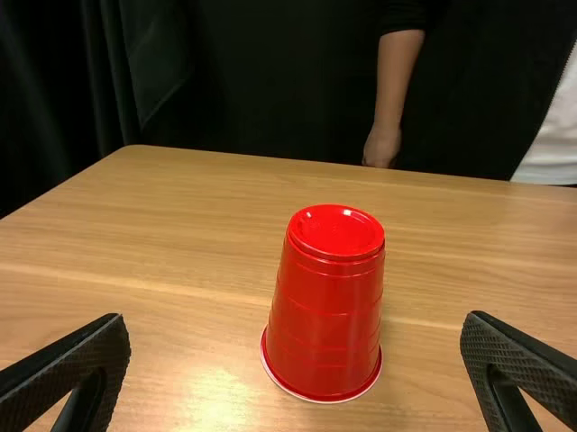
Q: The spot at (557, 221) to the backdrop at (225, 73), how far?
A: Close to 60.3 cm.
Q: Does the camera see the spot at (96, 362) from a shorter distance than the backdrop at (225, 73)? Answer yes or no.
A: Yes
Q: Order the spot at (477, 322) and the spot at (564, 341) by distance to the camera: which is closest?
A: I'd say the spot at (477, 322).
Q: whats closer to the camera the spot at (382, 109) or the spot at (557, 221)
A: The spot at (557, 221), it seems.
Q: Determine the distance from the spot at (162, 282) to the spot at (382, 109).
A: They're about 50.9 cm apart.
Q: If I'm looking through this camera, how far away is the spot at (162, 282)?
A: Approximately 33.8 cm.
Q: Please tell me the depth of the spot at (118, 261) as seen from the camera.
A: Roughly 36.1 cm from the viewpoint.
